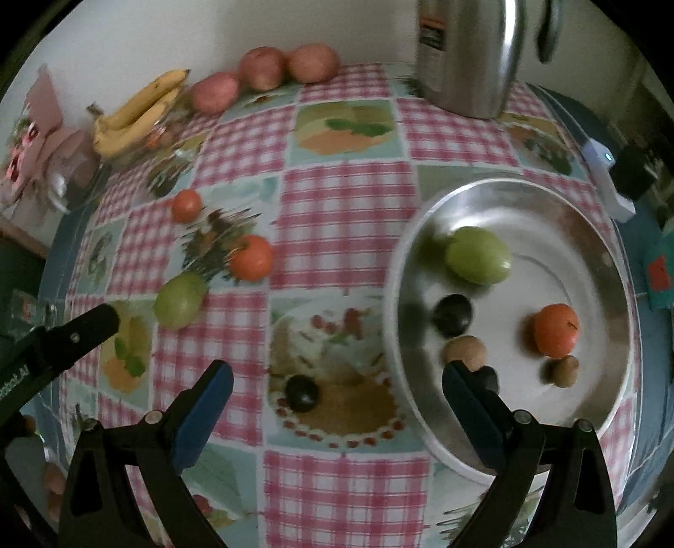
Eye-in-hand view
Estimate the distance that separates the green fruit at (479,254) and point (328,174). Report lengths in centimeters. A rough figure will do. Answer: 15 centimeters
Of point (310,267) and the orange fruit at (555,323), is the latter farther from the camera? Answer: No
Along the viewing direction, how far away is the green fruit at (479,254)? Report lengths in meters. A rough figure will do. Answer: 0.15 meters
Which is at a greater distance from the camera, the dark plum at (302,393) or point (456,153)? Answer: Point (456,153)
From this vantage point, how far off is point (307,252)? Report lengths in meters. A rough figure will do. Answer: 0.20 meters
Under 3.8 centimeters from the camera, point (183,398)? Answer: No
